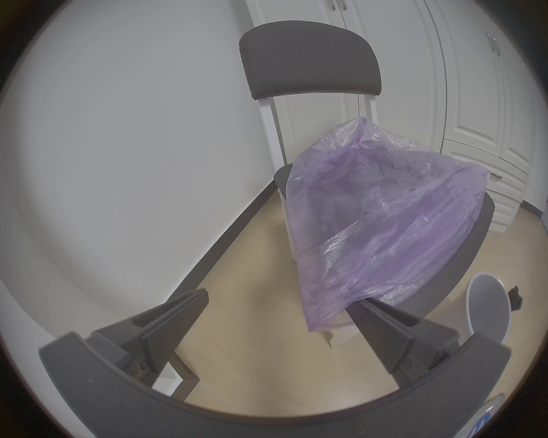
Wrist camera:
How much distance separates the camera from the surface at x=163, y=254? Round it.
49cm.
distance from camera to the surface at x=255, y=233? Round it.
84cm.
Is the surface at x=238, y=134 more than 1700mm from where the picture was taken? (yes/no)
No.
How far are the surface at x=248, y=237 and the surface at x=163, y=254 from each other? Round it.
45cm.
